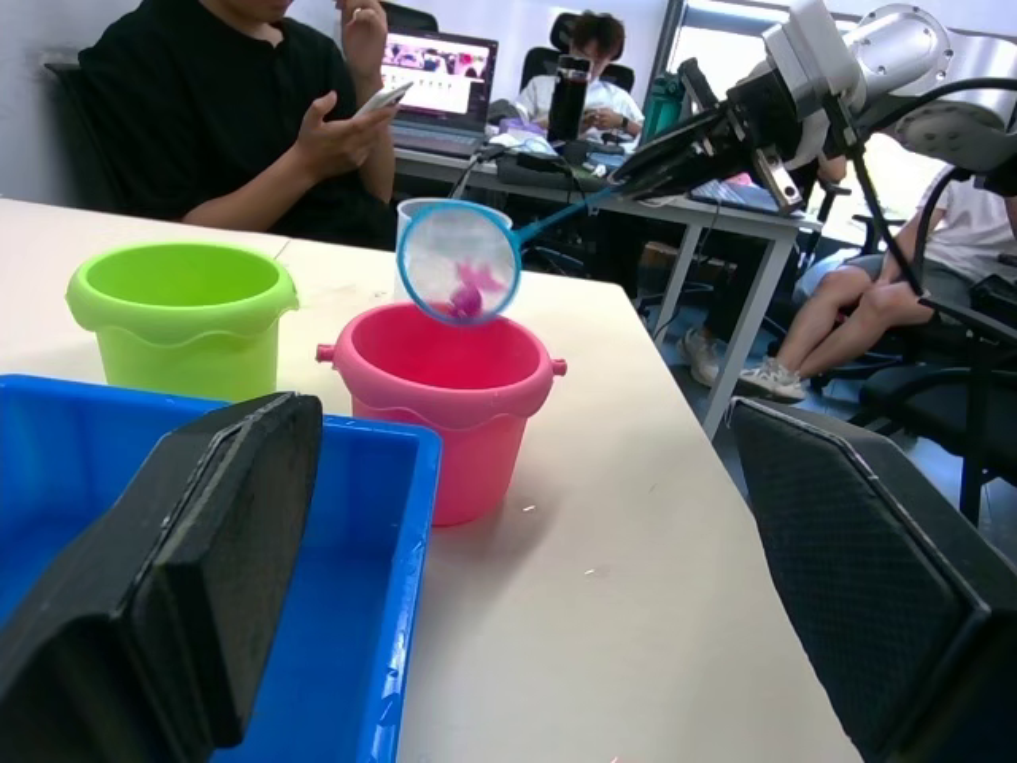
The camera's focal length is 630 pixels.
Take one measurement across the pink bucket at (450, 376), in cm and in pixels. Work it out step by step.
Real size ≈ 10.9 cm
Endpoints: (396, 304), (514, 463)
Size in the image = √((514 - 396)² + (463 - 304)²) = 198 px
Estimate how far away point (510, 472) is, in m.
0.33
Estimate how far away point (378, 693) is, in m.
0.15
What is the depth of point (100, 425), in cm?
25.6
